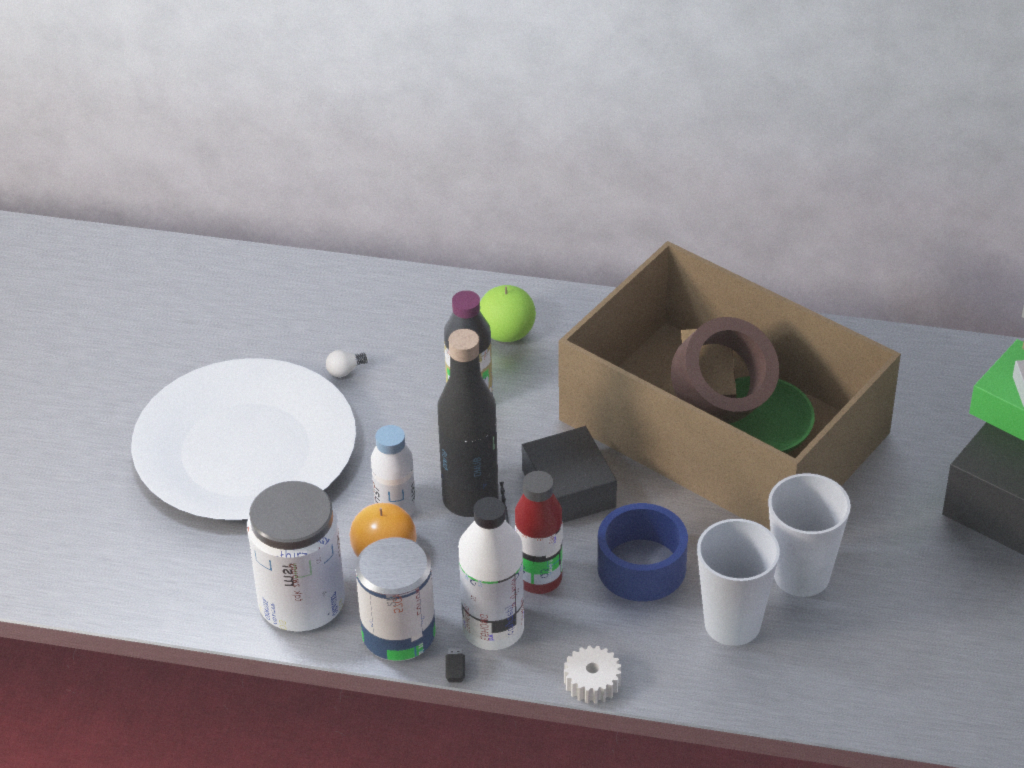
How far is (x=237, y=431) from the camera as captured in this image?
8.528 ft

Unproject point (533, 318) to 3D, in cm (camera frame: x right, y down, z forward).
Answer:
(2.4, -7.4, 267.6)

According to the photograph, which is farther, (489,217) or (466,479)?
(489,217)

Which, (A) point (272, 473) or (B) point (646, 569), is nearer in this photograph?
(B) point (646, 569)

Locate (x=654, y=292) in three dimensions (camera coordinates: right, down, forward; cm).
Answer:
(15.9, -10.2, 265.3)

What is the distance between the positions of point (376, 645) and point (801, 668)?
422 mm

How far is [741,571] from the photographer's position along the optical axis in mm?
2388

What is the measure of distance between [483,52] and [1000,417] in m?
0.771

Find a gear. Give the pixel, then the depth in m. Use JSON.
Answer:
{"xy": [592, 674], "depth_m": 2.332}

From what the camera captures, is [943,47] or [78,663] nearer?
[943,47]

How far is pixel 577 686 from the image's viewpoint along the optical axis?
232.8 cm

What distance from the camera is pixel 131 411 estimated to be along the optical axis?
263.0cm

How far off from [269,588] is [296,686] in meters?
0.779

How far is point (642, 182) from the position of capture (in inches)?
114.38

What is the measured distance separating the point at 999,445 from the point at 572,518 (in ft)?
1.474

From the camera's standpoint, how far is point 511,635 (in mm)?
2376

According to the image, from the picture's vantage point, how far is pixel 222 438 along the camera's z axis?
2.592 m

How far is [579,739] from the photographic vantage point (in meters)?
3.046
